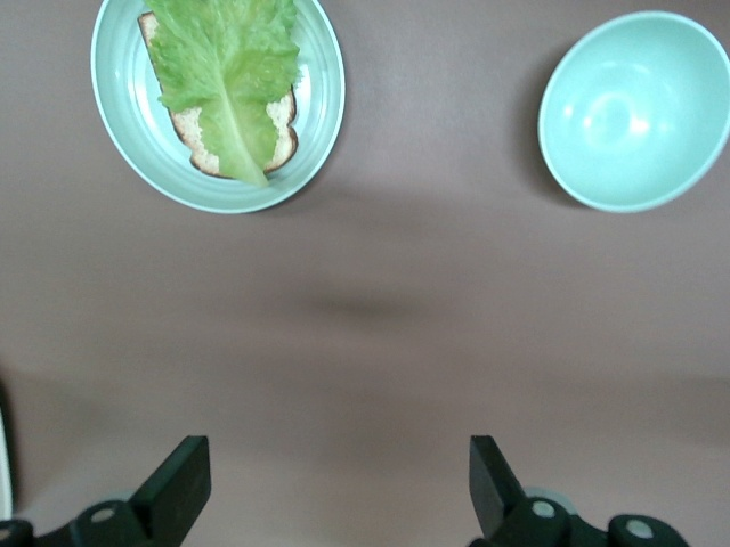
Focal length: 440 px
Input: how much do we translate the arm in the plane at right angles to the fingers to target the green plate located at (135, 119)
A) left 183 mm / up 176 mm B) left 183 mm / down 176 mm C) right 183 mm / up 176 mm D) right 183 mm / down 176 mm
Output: A
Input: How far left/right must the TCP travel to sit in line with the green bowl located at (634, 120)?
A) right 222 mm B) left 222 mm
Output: A
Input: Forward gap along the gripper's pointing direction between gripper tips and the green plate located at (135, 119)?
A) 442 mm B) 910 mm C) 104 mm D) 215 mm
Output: D
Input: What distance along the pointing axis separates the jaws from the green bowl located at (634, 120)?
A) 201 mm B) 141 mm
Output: A
